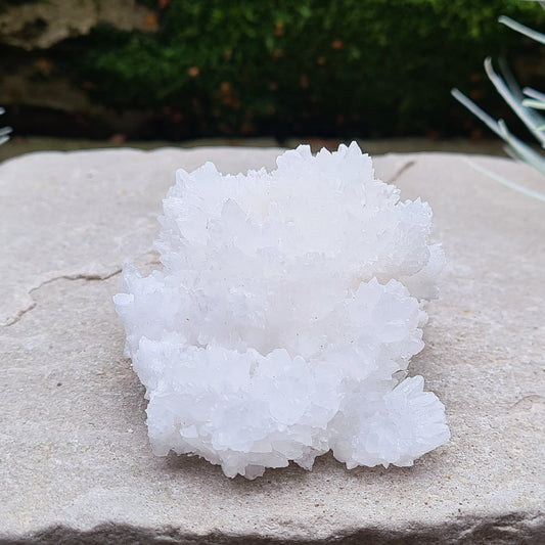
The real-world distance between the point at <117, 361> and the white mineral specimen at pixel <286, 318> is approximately 5.8 centimeters.
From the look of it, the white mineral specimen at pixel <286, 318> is 28.3 centimeters from the camera.
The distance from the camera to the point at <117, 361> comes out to 31.8 centimeters.
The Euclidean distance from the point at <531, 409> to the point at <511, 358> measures 2.6 centimeters.
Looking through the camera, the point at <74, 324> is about 33.8 centimeters away.
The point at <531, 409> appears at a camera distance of 30.0 centimeters.
